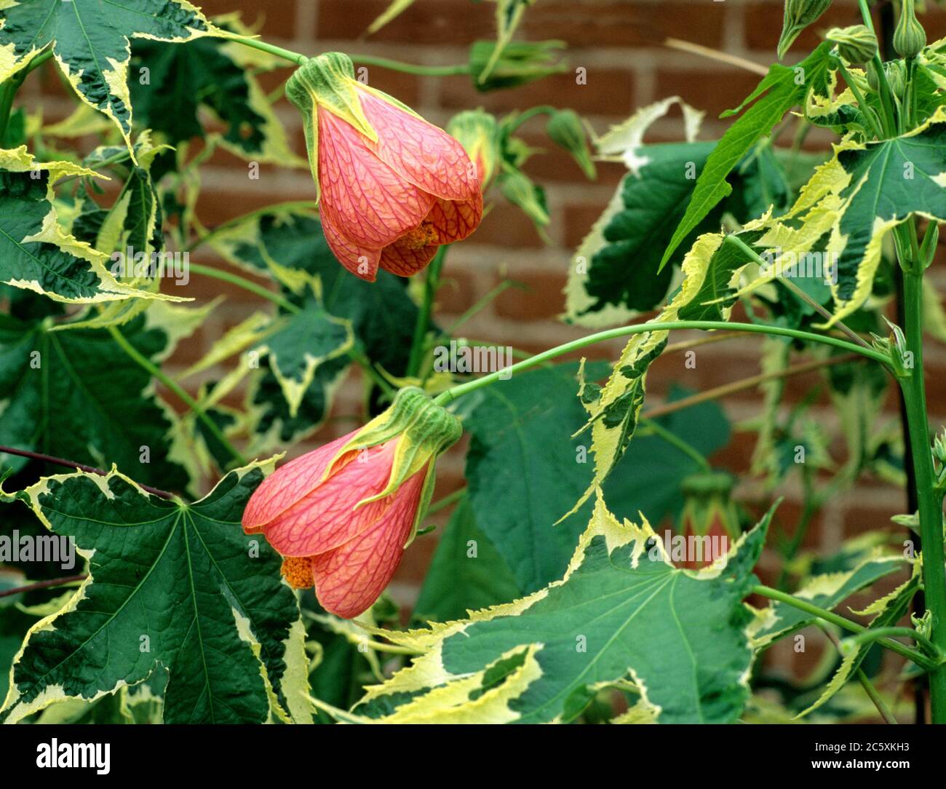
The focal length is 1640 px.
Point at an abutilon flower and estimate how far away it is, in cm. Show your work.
Pixel: (380, 173)
Edges: (306, 62), (435, 252)
Apparent size = sqrt((435 - 306)^2 + (252 - 62)^2) = 230 px
Physical size ≈ 5.0 cm
Depth = focal length * physical size / apparent size = 1640 * 5.0 / 230 = 35.7 cm
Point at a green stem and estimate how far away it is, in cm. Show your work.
Pixel: (649, 328)
Edges: (434, 400), (883, 355)
Apparent size = sqrt((883 - 434)^2 + (400 - 355)^2) = 451 px
Physical size ≈ 9.3 cm
Depth = focal length * physical size / apparent size = 1640 * 9.3 / 451 = 33.8 cm
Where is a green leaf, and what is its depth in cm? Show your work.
Pixel: (591, 640)
Edges: (356, 709), (744, 606)
Apparent size = sqrt((744 - 356)^2 + (709 - 606)^2) = 401 px
Physical size ≈ 7.8 cm
Depth = focal length * physical size / apparent size = 1640 * 7.8 / 401 = 31.9 cm
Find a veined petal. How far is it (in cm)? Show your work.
Pixel: (367, 557)
Edges: (325, 608), (424, 472)
Apparent size = sqrt((424 - 325)^2 + (608 - 472)^2) = 168 px
Physical size ≈ 3.5 cm
Depth = focal length * physical size / apparent size = 1640 * 3.5 / 168 = 34.2 cm
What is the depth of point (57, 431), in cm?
45.6
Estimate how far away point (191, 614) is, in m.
0.370
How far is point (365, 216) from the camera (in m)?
0.350
